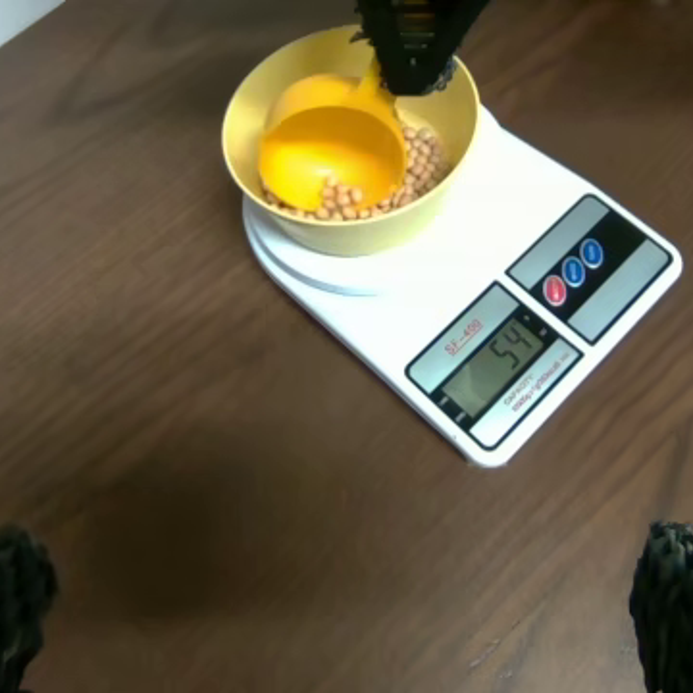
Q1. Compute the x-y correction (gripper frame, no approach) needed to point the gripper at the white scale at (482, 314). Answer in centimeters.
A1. right by 6.6, down by 4.7

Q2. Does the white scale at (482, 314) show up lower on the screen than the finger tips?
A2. No.

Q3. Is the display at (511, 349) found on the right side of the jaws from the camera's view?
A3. Yes.

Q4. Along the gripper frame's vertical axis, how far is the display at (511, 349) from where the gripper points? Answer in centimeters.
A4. down by 5.9

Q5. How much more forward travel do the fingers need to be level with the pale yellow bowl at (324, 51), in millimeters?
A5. 278

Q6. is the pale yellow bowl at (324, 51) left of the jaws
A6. Yes.

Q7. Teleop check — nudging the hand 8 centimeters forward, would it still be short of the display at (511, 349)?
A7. Yes.

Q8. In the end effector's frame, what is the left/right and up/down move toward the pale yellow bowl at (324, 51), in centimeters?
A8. left by 1.1, up by 6.8

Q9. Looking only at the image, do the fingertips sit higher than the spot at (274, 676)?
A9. Yes.

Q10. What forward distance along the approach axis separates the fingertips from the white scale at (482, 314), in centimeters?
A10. 20.9

